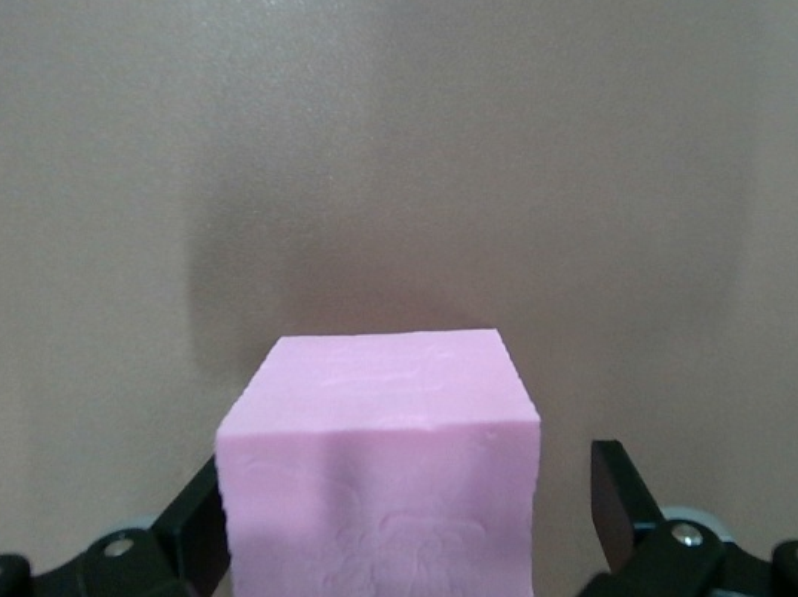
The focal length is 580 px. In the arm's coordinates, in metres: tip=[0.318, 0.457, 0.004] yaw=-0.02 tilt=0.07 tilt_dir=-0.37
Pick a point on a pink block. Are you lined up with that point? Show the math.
Pink block: at (378, 455)
Where the gripper would land: (421, 452)
Offset right in the image: about -0.008 m
Offset up in the image: about 0.028 m
Image right, in the arm's axes = (cos(yaw), sin(yaw)) = (cos(-0.02), sin(-0.02)) = (1.000, -0.020)
Image up, in the arm's axes = (-sin(yaw), cos(yaw)) = (0.020, 1.000)
Move = offset right * image right + offset up * image up = -0.008 * (1.000, -0.020) + 0.028 * (0.020, 1.000) = (-0.007, 0.028) m
Goal = tip + move = (0.318, 0.457) + (-0.007, 0.028) = (0.311, 0.485) m
Distance to move = sqrt((-0.007)^2 + 0.028^2) = 0.029 m
Lined up (within 0.02 m)? 0.029 >= 0.02, so no
